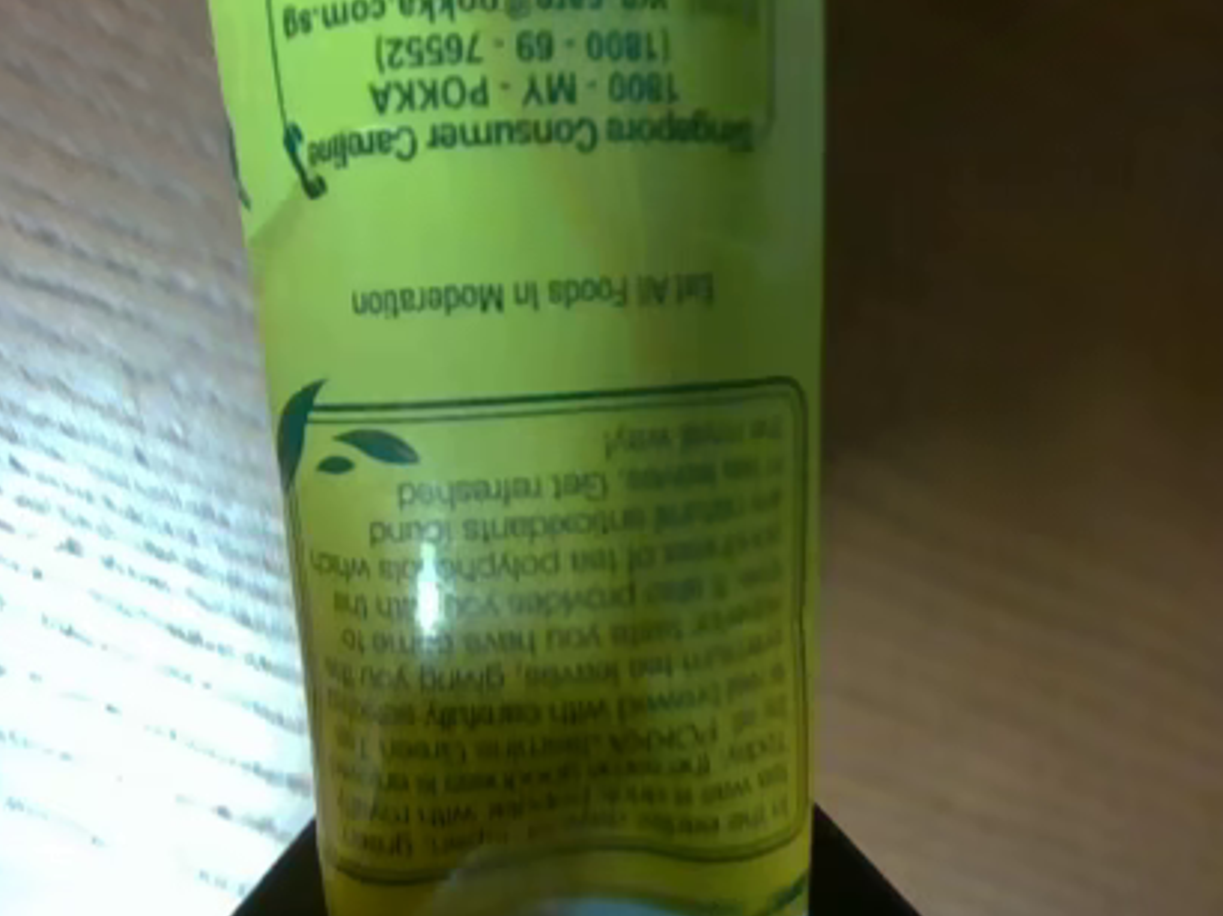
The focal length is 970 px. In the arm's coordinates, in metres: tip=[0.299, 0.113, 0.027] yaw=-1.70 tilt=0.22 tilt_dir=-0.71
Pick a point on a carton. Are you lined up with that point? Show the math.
Carton: pixel (538, 410)
Where the gripper would land: (508, 680)
Offset right in the picture ~ -0.003 m
Offset up in the picture ~ 0.048 m
Picture right, in the arm's axes = (cos(yaw), sin(yaw)) = (cos(-1.70), sin(-1.70)) = (-0.129, -0.992)
Picture up, in the arm's axes = (-sin(yaw), cos(yaw)) = (0.992, -0.129)
Move = offset right * picture right + offset up * picture up = -0.003 * (-0.129, -0.992) + 0.048 * (0.992, -0.129) = (0.048, -0.003) m
Target = tip + move = (0.299, 0.113) + (0.048, -0.003) = (0.347, 0.110) m
Distance to move = sqrt(0.048**2 + (-0.003)**2) = 0.048 m
Lined up (within 0.02 m)? 0.048 >= 0.02, so no
